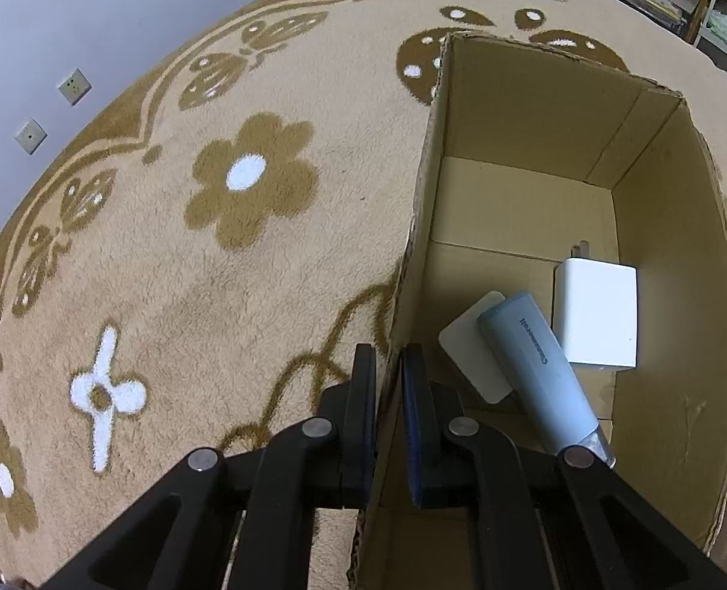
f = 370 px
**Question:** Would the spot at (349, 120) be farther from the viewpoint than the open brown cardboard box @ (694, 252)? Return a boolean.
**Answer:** true

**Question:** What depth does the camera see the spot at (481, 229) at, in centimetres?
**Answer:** 22.6 cm

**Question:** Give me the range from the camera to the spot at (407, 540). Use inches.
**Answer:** 7.1 in

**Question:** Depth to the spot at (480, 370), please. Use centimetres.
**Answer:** 18.4 cm

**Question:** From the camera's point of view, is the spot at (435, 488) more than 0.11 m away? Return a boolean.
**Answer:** false

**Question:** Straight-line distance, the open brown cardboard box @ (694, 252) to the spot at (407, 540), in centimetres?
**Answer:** 21.9 cm

